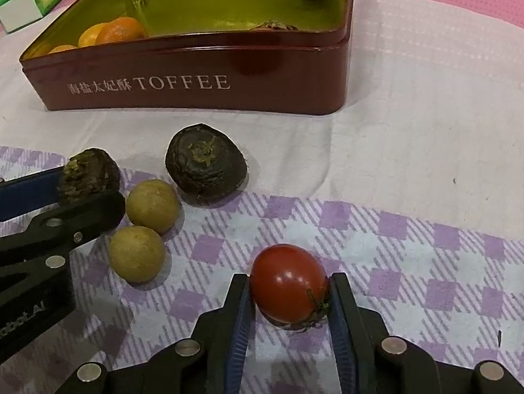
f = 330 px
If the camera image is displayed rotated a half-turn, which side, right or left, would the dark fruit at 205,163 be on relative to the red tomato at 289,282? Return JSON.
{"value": "right"}
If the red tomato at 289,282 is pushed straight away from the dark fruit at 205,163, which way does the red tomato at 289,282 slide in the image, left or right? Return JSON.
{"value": "right"}
